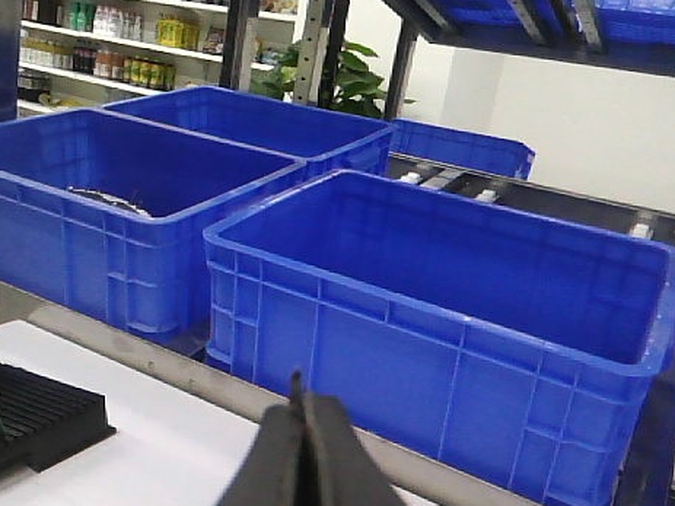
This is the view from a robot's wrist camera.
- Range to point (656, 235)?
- approximately 54.0 inches
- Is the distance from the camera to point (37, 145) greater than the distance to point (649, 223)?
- no
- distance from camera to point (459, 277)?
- approximately 36.5 inches
